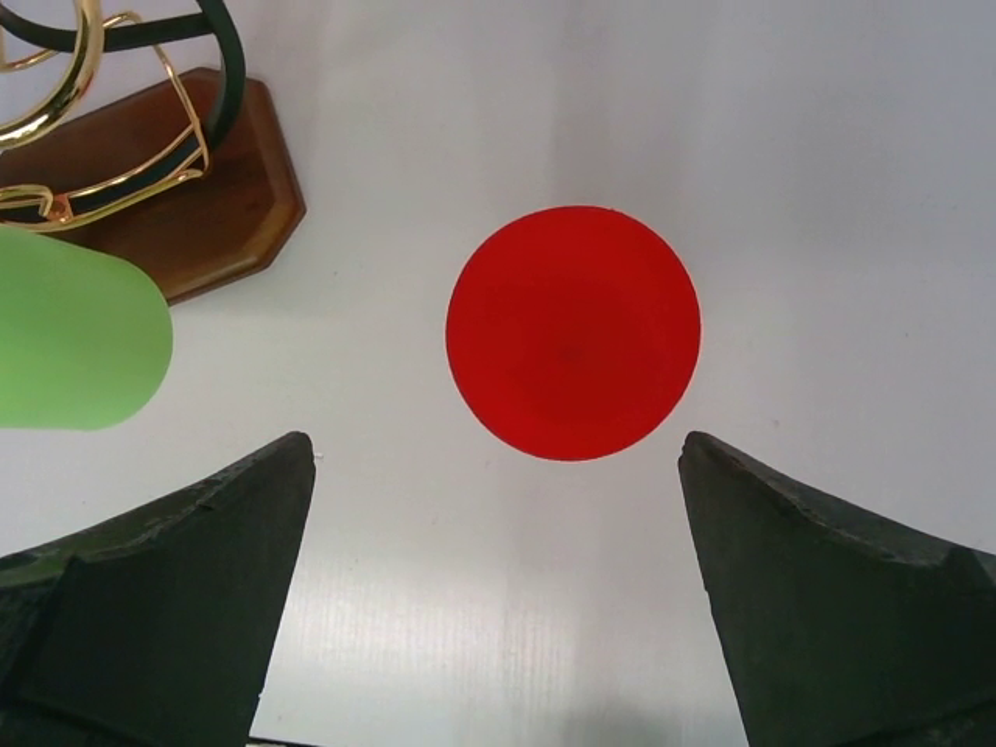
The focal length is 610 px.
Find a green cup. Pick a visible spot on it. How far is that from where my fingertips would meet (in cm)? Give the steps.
Where the fingertips would meet: pixel (495, 442), depth ≈ 14.9 cm
Green cup: pixel (84, 318), depth ≈ 23.2 cm
Ahead = object depth − fingertip depth = 23.2 − 14.9 = 8.3 cm
Right of the fingertips ≈ -15.9 cm
Down from the fingertips ≈ -3.8 cm
Distance = √(ahead² + right² + down²) = √(8.3² + (-15.9)² + (-3.8)²) = 18.3 cm
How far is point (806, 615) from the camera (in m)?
0.09
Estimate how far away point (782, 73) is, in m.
0.36
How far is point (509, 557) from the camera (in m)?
0.36
